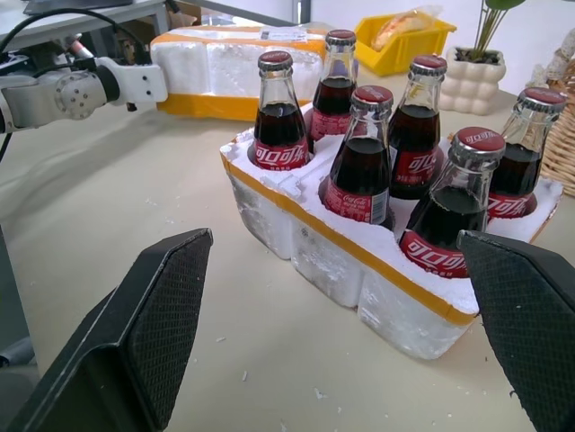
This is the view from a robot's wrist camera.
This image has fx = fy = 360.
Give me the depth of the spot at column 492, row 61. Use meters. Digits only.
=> 0.550
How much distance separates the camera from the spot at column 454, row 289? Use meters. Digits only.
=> 0.212
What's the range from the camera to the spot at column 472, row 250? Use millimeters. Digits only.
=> 96
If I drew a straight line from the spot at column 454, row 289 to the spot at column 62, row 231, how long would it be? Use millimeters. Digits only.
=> 393
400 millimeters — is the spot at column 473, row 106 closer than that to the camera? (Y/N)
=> N
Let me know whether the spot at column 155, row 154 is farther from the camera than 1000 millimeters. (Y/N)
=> N
